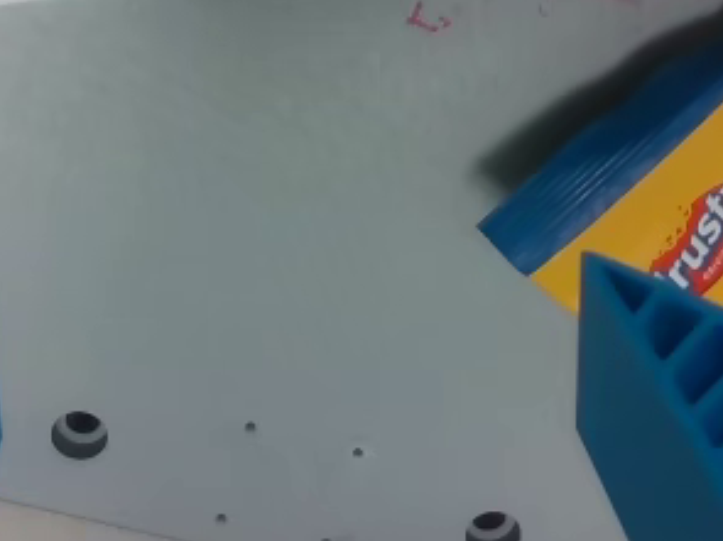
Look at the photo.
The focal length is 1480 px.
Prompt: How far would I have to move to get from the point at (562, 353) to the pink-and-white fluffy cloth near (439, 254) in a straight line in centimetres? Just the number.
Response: not in this picture

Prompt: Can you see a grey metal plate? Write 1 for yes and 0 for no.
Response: 1

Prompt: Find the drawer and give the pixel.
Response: no drawer in view

